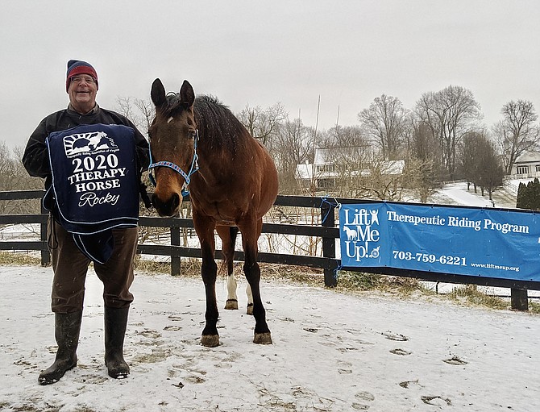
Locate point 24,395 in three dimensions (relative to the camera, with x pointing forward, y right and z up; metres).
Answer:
(2.04, -1.31, -1.01)

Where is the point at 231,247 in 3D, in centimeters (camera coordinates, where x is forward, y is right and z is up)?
(461, -46, -50)

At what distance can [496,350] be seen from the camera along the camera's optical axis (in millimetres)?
3258

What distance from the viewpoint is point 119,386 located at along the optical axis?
2.18m

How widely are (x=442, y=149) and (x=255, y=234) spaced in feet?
162

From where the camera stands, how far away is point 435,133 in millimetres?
48281

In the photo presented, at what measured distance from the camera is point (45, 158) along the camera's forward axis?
7.49 feet

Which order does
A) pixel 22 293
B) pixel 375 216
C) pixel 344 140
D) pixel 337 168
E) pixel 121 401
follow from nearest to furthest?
pixel 121 401
pixel 22 293
pixel 375 216
pixel 337 168
pixel 344 140

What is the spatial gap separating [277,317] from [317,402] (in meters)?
1.91

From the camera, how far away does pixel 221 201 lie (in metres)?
3.23

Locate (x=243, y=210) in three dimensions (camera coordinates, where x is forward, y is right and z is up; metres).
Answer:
(3.30, -0.23, -0.04)

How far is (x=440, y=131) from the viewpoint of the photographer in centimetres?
4866

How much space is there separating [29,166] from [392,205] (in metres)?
4.64

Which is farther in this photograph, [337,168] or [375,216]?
[337,168]

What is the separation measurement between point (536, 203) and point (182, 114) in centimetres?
2067

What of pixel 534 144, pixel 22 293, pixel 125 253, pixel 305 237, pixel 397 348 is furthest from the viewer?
pixel 534 144

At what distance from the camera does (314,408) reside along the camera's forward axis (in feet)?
6.72

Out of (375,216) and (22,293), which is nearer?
(22,293)

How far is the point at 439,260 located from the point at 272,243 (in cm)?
352

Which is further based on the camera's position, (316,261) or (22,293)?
(316,261)

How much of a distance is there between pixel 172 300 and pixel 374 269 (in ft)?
9.35

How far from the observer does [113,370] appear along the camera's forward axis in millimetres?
2301

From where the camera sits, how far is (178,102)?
2.60 meters
